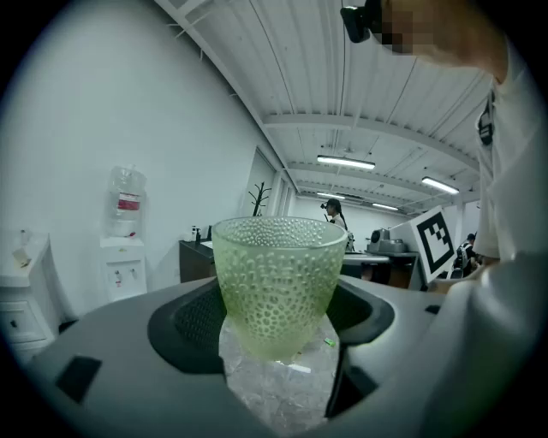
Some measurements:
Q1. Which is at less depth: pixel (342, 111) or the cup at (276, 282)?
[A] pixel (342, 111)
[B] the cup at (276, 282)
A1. [B] the cup at (276, 282)

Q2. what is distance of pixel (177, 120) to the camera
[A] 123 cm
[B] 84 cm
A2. [B] 84 cm

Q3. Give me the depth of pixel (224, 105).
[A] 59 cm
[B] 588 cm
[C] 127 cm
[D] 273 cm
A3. [C] 127 cm

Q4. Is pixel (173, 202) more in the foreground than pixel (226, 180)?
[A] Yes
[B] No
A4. [A] Yes

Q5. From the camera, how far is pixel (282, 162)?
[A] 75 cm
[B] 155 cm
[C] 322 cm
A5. [C] 322 cm

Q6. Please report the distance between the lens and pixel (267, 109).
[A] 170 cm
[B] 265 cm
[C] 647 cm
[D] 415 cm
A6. [A] 170 cm

